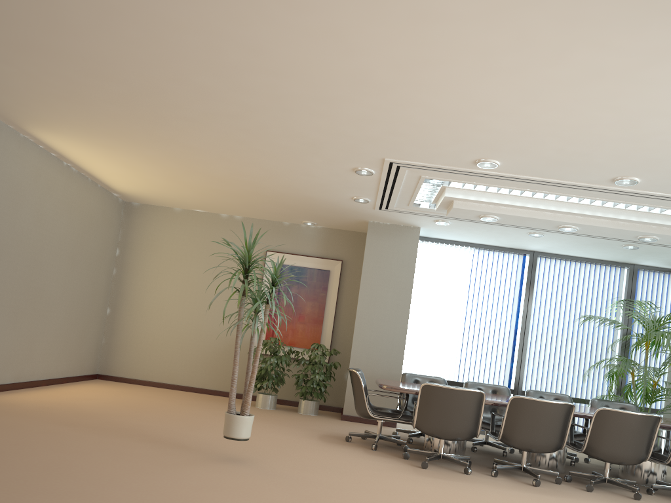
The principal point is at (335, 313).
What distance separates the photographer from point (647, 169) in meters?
5.21

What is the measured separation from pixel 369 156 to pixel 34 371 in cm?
529

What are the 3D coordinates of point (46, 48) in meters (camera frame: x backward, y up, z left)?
(-4.39, 2.01, 2.20)

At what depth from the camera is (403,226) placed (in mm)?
8782

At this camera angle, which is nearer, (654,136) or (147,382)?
(654,136)

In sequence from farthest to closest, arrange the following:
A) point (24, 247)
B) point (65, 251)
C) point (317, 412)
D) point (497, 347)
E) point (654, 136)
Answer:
point (497, 347) > point (317, 412) > point (65, 251) > point (24, 247) > point (654, 136)

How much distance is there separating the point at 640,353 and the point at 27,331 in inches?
359

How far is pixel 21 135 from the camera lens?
6727mm

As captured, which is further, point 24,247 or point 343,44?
point 24,247

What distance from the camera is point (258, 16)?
140 inches

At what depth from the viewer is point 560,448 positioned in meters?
5.80

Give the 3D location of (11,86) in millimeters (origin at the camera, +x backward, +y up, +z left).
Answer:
(-5281, 2068, 2961)

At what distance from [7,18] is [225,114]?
180cm

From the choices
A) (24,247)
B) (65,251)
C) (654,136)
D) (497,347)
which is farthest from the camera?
(497,347)

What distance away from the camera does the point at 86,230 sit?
8614 mm

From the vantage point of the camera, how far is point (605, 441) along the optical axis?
5.67 metres

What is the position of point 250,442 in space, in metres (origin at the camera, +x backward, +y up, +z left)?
(-5.90, -1.32, 0.87)

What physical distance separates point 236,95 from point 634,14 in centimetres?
298

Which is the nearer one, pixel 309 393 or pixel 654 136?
pixel 654 136

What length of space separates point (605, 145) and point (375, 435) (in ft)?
12.7

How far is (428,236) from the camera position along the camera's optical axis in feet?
30.7

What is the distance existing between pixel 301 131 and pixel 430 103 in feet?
4.73

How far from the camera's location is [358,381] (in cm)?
656
